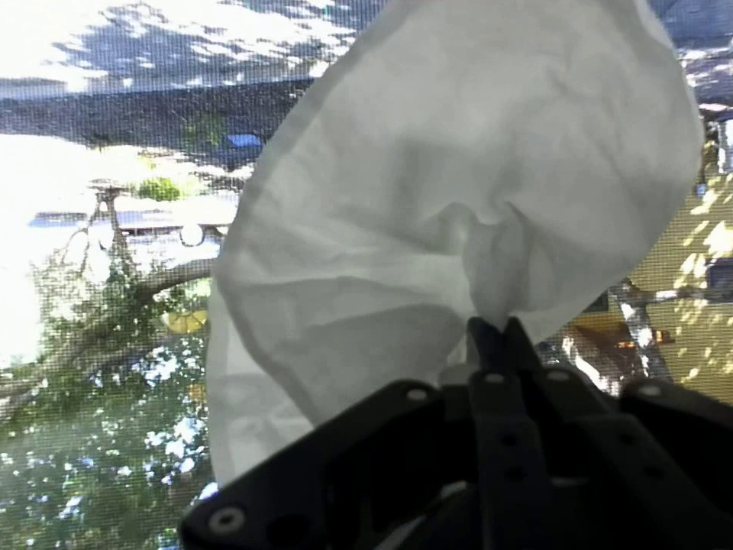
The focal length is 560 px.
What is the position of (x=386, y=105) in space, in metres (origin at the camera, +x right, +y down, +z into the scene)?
(0.006, -0.049, 0.163)

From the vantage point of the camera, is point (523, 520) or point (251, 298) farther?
point (251, 298)

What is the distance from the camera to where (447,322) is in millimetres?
165

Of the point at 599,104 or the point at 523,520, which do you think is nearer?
the point at 523,520

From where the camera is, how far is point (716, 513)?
0.07m

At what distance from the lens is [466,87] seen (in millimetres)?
158

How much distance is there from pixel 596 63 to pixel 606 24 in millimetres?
11

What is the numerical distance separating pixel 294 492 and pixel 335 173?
101 mm

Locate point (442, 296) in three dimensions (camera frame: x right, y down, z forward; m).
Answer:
(0.023, 0.006, 0.166)

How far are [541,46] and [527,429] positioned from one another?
0.359 ft

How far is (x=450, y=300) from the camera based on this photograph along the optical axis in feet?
0.54

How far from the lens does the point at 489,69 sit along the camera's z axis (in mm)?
157

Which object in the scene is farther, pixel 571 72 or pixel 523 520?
pixel 571 72

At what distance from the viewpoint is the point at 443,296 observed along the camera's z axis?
0.17 meters

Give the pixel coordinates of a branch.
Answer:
(176, 276)

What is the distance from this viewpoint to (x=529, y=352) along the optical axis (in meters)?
0.14

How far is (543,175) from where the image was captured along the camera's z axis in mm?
156

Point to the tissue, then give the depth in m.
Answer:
[455, 192], 0.161 m

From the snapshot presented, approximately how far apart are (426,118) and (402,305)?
0.06 meters
